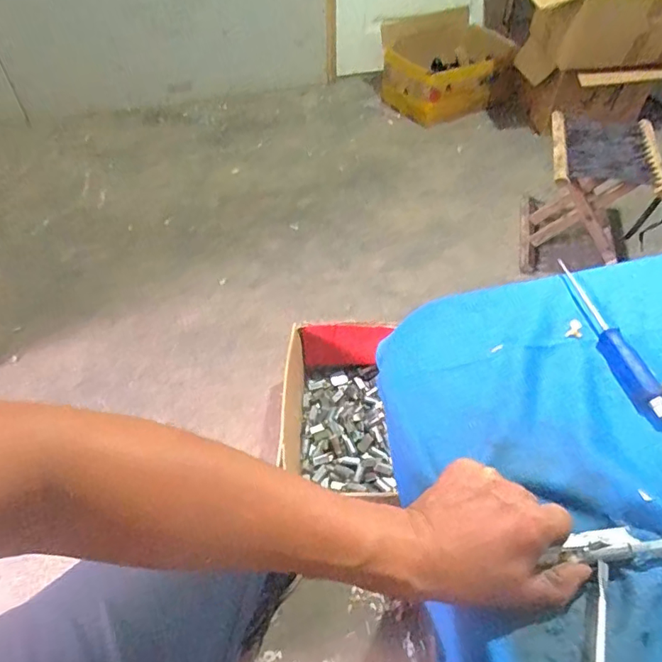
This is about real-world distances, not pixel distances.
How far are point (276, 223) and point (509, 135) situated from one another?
95.0 centimetres

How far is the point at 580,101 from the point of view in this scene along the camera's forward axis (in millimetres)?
1785

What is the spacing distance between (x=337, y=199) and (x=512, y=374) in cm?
132.4

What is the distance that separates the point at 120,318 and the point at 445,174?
3.727ft

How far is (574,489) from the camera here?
381mm

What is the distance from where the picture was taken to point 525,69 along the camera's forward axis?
70.36 inches

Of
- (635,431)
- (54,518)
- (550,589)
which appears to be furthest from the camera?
(635,431)

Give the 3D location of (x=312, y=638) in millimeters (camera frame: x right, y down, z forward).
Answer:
(-31, 527, 894)

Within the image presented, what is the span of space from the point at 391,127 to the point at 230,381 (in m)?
1.197

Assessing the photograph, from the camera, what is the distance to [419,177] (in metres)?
1.753

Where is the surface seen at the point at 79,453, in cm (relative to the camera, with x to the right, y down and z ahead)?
(-12.4, 6.0, 25.7)

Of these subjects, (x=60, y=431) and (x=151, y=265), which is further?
(x=151, y=265)

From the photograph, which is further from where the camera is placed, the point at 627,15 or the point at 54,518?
the point at 627,15

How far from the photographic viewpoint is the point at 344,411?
1.119 metres

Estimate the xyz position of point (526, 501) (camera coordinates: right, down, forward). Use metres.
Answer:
(0.126, 0.110, 0.335)

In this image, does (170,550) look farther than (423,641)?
No

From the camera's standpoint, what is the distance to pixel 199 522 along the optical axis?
0.894 feet

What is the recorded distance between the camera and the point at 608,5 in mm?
1545

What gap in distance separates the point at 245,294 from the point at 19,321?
660 mm

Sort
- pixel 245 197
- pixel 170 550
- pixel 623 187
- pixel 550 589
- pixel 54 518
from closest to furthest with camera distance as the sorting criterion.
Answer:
1. pixel 54 518
2. pixel 170 550
3. pixel 550 589
4. pixel 623 187
5. pixel 245 197

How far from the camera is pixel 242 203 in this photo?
65.86 inches

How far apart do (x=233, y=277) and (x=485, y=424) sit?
1.132 metres

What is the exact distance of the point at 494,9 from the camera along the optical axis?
7.223ft
